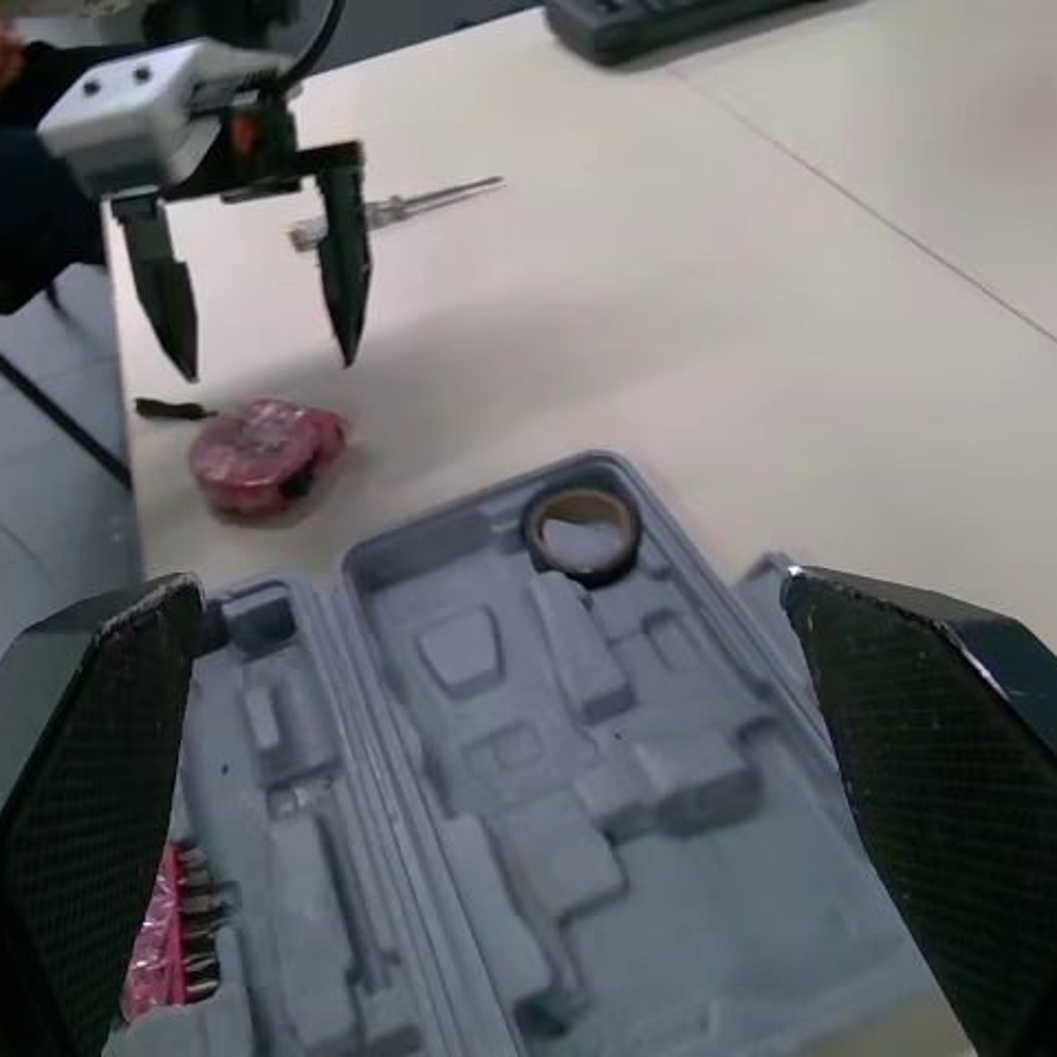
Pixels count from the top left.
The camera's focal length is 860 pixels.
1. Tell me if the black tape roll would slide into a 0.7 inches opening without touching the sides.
No.
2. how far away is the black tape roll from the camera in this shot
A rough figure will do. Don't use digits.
Thirteen inches.
